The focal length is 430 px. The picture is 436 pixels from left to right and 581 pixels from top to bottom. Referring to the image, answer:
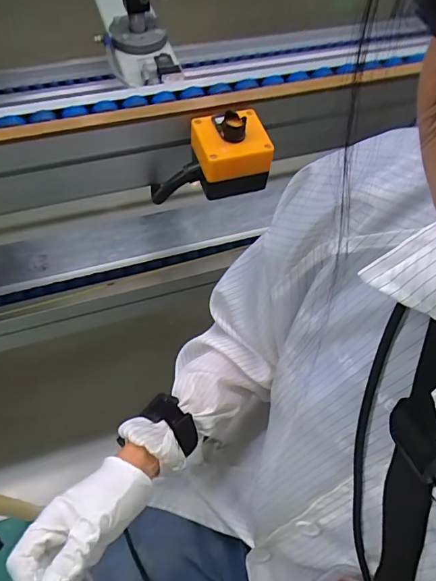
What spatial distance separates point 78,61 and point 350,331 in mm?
1072

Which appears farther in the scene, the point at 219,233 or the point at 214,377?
the point at 219,233

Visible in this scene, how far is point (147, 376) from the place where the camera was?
54.58 inches

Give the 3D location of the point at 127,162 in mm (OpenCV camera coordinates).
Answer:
(-115, -163, 555)

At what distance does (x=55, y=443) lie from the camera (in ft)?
4.339

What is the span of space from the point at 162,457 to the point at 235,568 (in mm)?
206

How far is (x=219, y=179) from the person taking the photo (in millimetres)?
499

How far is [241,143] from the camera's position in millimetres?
487

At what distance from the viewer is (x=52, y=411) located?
1.288 m

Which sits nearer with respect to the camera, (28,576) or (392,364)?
(392,364)

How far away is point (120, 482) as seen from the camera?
368 mm

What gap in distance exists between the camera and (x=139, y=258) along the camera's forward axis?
2.810 ft

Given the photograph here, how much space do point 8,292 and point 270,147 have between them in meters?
0.561

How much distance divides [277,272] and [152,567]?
41.0 centimetres

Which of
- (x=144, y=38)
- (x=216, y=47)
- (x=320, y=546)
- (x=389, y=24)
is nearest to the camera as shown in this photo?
(x=320, y=546)

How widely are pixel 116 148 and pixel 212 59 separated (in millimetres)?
846

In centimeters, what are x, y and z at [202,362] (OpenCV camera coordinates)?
(-1.7, 7.7, 46.4)

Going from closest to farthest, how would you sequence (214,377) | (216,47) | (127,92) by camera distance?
(214,377), (127,92), (216,47)

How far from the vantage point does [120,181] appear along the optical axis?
0.581 metres

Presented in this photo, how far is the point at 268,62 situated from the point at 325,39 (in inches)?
10.09

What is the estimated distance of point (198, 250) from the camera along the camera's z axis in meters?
0.863

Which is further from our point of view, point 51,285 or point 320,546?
point 51,285

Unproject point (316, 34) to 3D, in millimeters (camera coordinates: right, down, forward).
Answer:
(305, -789, 1346)
